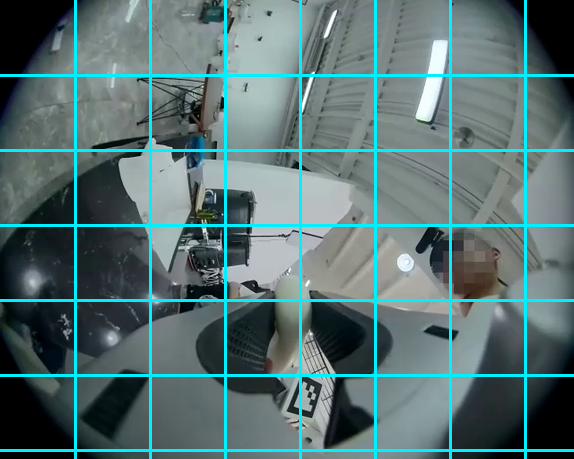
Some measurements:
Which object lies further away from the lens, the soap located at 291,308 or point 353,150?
Point 353,150
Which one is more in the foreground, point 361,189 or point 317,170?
Point 361,189
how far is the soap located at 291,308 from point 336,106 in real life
3.56 m
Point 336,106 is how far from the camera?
2.21 m
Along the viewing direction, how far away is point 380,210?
1.45 m
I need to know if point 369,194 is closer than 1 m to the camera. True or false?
False
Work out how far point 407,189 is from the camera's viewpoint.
1.29 m
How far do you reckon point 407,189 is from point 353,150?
1.06 m
